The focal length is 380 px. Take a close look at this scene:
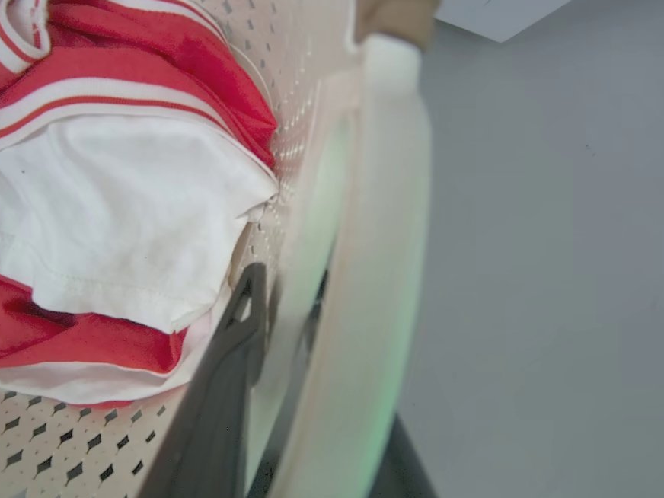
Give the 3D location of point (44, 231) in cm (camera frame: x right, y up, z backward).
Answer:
(-12.4, 0.8, -14.5)

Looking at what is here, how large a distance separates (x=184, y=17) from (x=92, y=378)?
17.3 centimetres

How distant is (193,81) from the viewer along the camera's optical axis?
0.16m

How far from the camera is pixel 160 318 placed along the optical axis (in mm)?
160

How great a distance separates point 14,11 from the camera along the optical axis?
13.9cm

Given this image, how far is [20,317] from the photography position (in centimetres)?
15.4

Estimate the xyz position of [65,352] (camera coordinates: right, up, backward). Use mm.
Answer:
(-122, -48, -155)

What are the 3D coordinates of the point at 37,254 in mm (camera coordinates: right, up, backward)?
(-128, -2, -146)

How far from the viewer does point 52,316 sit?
0.524 ft

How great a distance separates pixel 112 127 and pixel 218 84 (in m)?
0.05

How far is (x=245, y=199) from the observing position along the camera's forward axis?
0.16m

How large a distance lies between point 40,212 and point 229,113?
9.4cm

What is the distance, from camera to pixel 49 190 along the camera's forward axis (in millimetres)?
144

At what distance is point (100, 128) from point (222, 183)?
55 millimetres

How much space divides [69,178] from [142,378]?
0.313 ft

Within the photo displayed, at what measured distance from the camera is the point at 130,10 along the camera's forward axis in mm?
160

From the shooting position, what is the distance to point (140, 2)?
160 millimetres
